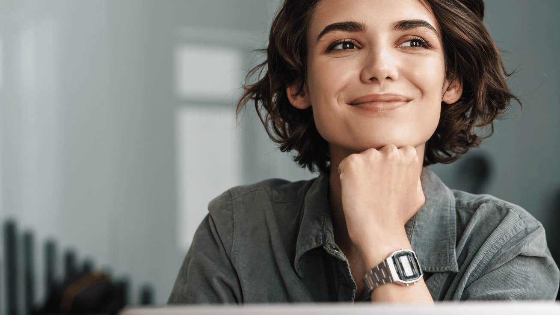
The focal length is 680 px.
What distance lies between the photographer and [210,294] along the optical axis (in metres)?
1.26

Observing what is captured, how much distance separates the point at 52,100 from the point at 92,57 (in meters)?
0.26

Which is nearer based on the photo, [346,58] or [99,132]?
[346,58]

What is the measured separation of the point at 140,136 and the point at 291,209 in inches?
72.6

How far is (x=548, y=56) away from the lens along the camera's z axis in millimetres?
2924

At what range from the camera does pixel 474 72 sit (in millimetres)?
1356

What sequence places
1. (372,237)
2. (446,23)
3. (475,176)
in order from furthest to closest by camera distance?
(475,176), (446,23), (372,237)

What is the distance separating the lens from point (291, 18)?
142 centimetres

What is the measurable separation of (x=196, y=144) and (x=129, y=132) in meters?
0.31

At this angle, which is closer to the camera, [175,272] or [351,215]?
[351,215]

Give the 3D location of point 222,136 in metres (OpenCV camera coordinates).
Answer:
(-0.26, -0.10, 3.09)

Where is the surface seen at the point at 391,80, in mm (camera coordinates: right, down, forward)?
(199, -137, 1208)

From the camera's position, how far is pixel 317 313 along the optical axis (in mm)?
542

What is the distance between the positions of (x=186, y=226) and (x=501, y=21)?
1.65 metres

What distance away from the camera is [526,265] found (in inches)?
43.3

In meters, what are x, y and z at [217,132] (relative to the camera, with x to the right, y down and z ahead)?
(-0.29, -0.12, 3.09)

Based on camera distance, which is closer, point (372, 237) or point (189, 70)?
point (372, 237)

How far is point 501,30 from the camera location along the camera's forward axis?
289 cm

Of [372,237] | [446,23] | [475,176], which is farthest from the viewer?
[475,176]

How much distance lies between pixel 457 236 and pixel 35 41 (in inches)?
90.9

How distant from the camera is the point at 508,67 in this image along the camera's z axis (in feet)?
9.48

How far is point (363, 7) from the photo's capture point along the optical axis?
1.24m

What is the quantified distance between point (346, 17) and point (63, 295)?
7.24 ft
